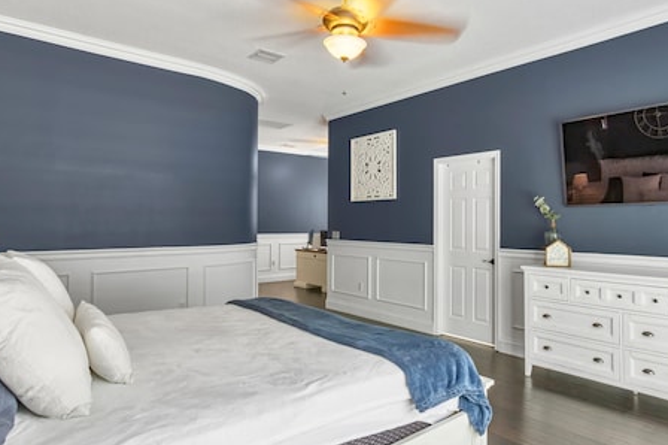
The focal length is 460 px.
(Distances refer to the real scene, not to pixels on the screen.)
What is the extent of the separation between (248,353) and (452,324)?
11.1ft

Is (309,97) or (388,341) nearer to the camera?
(388,341)

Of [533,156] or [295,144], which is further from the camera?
[295,144]

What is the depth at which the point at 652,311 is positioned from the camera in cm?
298

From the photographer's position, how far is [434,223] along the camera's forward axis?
5191 millimetres

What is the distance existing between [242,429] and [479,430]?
1.14 m

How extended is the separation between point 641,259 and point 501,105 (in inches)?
77.2

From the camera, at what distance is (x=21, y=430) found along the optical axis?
4.97 feet

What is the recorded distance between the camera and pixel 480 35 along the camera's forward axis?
3.83m

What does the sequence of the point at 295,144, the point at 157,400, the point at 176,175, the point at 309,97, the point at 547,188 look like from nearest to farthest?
the point at 157,400
the point at 547,188
the point at 176,175
the point at 309,97
the point at 295,144

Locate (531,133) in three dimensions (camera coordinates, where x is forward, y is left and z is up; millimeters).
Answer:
(4197, -1896, 849)

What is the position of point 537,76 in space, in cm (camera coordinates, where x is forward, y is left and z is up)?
(413, -194, 138)

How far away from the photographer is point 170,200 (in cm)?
505

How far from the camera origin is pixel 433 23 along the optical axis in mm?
3636

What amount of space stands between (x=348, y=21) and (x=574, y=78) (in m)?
2.24

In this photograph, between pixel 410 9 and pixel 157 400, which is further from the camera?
pixel 410 9

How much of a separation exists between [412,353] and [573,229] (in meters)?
2.52

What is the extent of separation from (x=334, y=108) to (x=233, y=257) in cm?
254

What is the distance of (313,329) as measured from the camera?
2576mm

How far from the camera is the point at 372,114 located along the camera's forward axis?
241 inches

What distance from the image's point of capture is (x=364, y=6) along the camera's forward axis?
335 cm

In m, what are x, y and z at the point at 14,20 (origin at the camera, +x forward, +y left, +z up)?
(4.09, 2.63, 1.69)

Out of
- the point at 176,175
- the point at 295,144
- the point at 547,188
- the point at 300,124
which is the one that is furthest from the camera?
the point at 295,144
